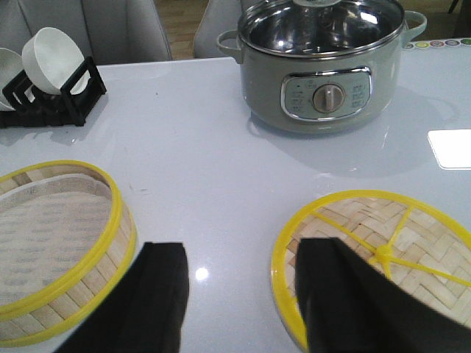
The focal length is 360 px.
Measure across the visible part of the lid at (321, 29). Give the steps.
Actual size ≈ 22.6 cm
Edges: (238, 29), (401, 29)
Size in pixels = 401 − 238 = 163 px
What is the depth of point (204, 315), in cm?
38.2
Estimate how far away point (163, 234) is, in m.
0.47
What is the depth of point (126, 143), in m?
0.62
